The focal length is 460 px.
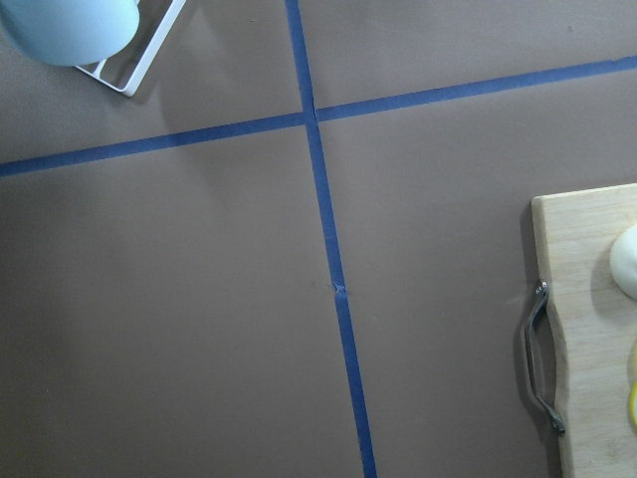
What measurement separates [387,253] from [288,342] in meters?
0.103

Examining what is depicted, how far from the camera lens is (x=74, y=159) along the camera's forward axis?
35.8cm

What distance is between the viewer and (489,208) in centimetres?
35.5

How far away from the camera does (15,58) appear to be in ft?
1.167

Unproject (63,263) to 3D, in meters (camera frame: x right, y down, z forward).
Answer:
(-0.199, 0.017, 0.360)

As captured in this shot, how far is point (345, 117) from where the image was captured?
35.5 centimetres

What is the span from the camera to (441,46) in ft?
1.157

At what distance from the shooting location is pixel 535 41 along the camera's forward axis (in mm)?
352

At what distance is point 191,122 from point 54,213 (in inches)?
5.04

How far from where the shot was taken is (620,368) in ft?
1.117

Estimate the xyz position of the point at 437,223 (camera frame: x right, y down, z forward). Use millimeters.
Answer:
(91, -14, 356)

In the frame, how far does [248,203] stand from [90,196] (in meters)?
0.123

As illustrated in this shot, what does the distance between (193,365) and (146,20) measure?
0.268 m

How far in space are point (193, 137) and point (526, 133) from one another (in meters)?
0.255

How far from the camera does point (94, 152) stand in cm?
35.7

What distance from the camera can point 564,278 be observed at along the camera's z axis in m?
0.341

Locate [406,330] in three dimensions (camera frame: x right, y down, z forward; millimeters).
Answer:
(68, 68, 359)

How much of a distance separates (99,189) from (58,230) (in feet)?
0.148
